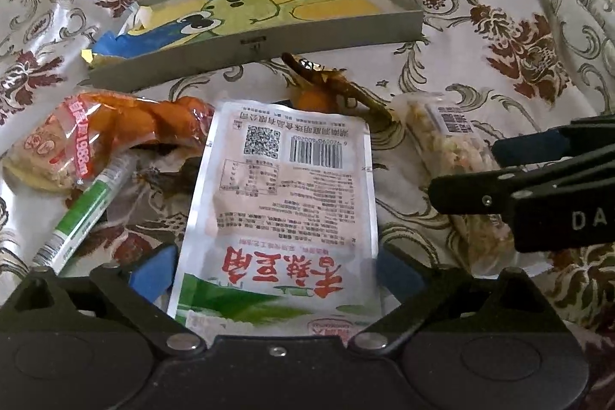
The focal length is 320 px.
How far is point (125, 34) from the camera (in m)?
0.368
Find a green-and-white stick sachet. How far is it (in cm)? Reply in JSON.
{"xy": [81, 215], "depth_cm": 15.7}
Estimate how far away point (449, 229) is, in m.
0.158
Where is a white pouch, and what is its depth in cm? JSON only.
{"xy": [287, 203], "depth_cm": 16.4}
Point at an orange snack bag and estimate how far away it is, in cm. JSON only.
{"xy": [103, 138], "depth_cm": 19.3}
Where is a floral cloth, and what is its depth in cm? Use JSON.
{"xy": [488, 19], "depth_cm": 29.0}
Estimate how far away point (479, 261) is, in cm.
13.3
